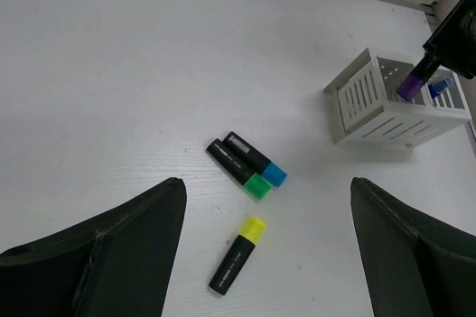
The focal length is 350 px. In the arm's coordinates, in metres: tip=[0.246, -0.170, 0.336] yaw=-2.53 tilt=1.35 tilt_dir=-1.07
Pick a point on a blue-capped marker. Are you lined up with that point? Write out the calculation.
Blue-capped marker: at (255, 159)
Going straight down, the gripper lands at: (159, 266)
Gap right in the picture ≈ 0.110 m
Gap up in the picture ≈ 0.149 m
Picture right, in the arm's axes = (cos(yaw), sin(yaw)) = (cos(-2.53), sin(-2.53)) = (-0.819, -0.574)
Picture up, in the arm's axes = (-sin(yaw), cos(yaw)) = (0.574, -0.819)
Move = gap right × picture right + gap up × picture up = 0.110 × (-0.819, -0.574) + 0.149 × (0.574, -0.819) = (-0.005, -0.185) m
New position = tip + move = (0.246, -0.170) + (-0.005, -0.185) = (0.241, -0.355) m
Length of the move = √((-0.005)² + (-0.185)²) = 0.185 m
Lined up (within 0.02 m)? 0.185 ≥ 0.02, so no
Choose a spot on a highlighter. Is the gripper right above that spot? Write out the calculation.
Highlighter: at (243, 247)
Going straight down, the gripper lands at: (159, 266)
Gap right in the picture ≈ 0.099 m
Gap up in the picture ≈ 0.027 m
Picture right, in the arm's axes = (cos(yaw), sin(yaw)) = (cos(-2.53), sin(-2.53)) = (-0.819, -0.574)
Picture up, in the arm's axes = (-sin(yaw), cos(yaw)) = (0.574, -0.819)
Move = gap right × picture right + gap up × picture up = 0.099 × (-0.819, -0.574) + 0.027 × (0.574, -0.819) = (-0.066, -0.079) m
New position = tip + move = (0.246, -0.170) + (-0.066, -0.079) = (0.180, -0.249) m
Length of the move = √((-0.066)² + (-0.079)²) = 0.103 m
Lined up (within 0.02 m)? 0.103 ≥ 0.02, so no
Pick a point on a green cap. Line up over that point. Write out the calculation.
Green cap: at (256, 186)
Going straight down, the gripper lands at: (159, 266)
Gap right in the picture ≈ 0.115 m
Gap up in the picture ≈ 0.110 m
Picture right, in the arm's axes = (cos(yaw), sin(yaw)) = (cos(-2.53), sin(-2.53)) = (-0.819, -0.574)
Picture up, in the arm's axes = (-sin(yaw), cos(yaw)) = (0.574, -0.819)
Move = gap right × picture right + gap up × picture up = 0.115 × (-0.819, -0.574) + 0.110 × (0.574, -0.819) = (-0.031, -0.156) m
New position = tip + move = (0.246, -0.170) + (-0.031, -0.156) = (0.215, -0.326) m
Length of the move = √((-0.031)² + (-0.156)²) = 0.159 m
Lined up before the move (within 0.02 m)? 0.159 ≥ 0.02, so no
